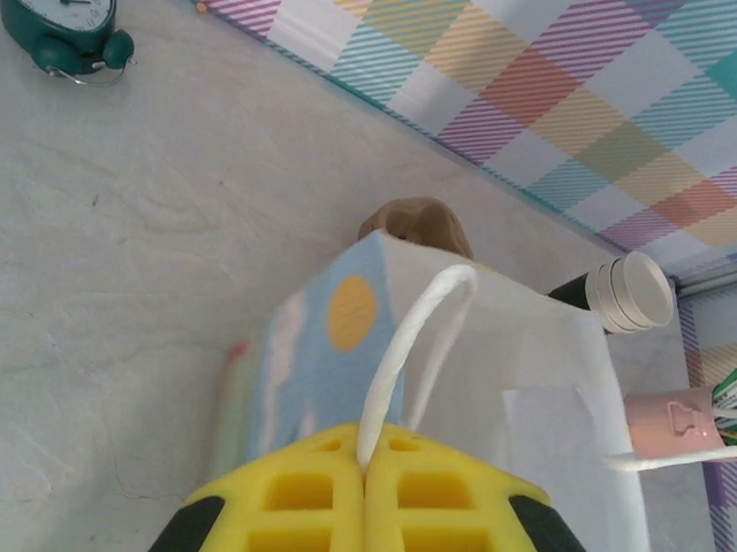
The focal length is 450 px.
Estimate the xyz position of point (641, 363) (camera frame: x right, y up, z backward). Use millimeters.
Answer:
(437, -135, -699)

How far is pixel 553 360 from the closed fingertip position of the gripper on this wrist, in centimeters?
13.8

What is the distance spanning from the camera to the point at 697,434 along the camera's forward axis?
1.788 feet

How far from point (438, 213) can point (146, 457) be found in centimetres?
34.5

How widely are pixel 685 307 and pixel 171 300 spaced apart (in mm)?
923

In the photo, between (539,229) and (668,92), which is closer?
(668,92)

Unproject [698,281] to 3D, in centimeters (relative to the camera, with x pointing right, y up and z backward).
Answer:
(63.2, -0.7, -84.0)

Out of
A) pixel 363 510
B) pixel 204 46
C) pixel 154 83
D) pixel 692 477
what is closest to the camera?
pixel 363 510

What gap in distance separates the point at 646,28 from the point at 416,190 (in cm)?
29.8

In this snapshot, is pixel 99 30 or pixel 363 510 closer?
pixel 363 510

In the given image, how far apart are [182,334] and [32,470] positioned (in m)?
0.14

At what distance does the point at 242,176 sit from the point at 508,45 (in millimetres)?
338

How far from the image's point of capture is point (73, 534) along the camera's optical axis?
30.8cm

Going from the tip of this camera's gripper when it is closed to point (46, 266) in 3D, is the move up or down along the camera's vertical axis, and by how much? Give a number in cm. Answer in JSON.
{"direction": "up", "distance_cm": 4.4}

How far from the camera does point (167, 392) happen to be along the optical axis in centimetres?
36.6

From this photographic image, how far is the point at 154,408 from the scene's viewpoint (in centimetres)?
35.8

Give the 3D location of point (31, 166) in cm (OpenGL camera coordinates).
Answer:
(-27.5, 9.3, -37.2)

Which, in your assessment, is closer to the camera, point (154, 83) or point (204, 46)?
point (154, 83)

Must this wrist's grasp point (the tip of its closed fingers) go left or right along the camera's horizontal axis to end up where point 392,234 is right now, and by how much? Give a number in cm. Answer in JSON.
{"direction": "right", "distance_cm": 3.0}

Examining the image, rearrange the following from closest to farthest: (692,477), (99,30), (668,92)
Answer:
1. (99,30)
2. (668,92)
3. (692,477)

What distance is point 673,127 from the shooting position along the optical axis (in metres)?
0.58

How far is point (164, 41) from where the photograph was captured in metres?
0.47

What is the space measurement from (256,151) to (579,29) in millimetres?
376

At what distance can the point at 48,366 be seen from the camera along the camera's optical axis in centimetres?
33.3

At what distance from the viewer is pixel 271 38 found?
0.56 metres

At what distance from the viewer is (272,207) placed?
1.544ft

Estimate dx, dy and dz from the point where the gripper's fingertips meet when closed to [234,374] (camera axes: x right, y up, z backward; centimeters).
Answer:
(-11.3, -5.0, -30.4)
